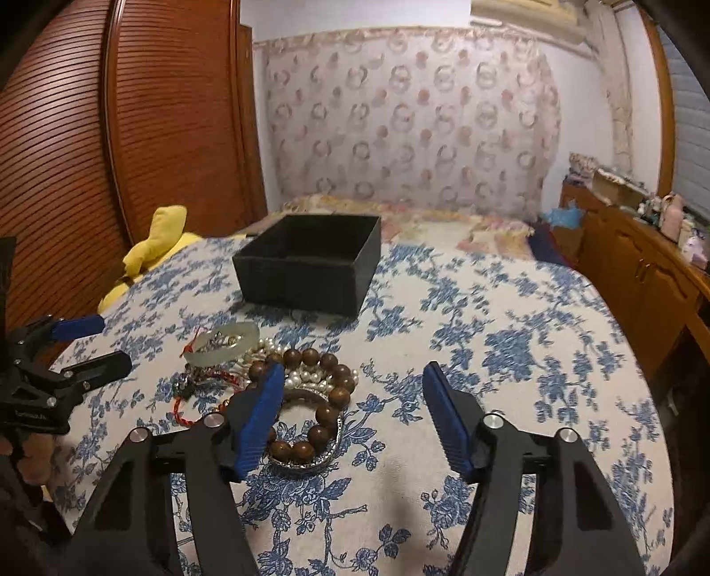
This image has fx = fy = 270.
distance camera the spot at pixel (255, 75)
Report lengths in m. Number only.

1.612

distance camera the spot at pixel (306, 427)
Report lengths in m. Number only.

0.166

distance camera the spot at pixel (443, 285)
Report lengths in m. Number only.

0.293

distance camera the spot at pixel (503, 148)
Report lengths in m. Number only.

1.554

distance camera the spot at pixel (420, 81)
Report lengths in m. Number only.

1.467

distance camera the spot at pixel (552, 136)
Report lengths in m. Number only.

1.342

